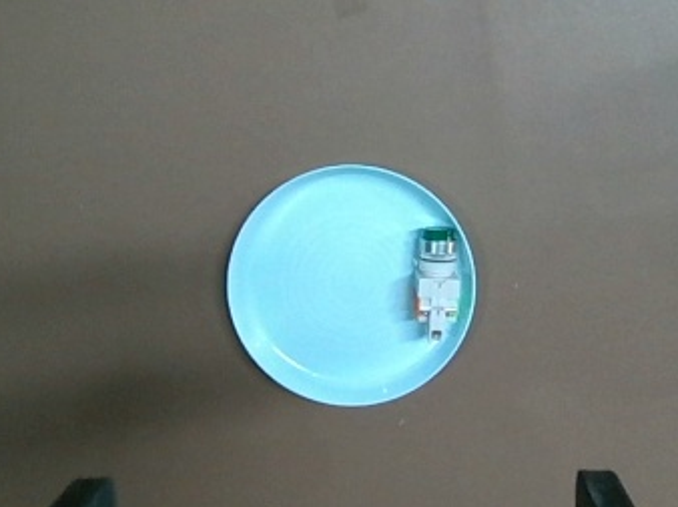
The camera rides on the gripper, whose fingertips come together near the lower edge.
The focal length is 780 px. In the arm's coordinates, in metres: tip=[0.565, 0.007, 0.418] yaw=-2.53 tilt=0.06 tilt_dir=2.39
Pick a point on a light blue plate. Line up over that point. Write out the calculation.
Light blue plate: pixel (323, 303)
Spot straight below the gripper: (379, 198)
Error right in the image ≈ -0.043 m
Error up in the image ≈ -0.079 m
Image right, in the arm's axes = (cos(yaw), sin(yaw)) = (cos(-2.53), sin(-2.53)) = (-0.819, -0.574)
Image up, in the arm's axes = (-sin(yaw), cos(yaw)) = (0.574, -0.819)
Move = error right × image right + error up × image up = -0.043 × (-0.819, -0.574) + (-0.079) × (0.574, -0.819) = (-0.010, 0.089) m
New position = tip + move = (0.565, 0.007) + (-0.010, 0.089) = (0.555, 0.096) m
Distance to move = √((-0.010)² + 0.089²) = 0.090 m
Lined up before the move (within 0.02 m)? 0.090 ≥ 0.02, so no
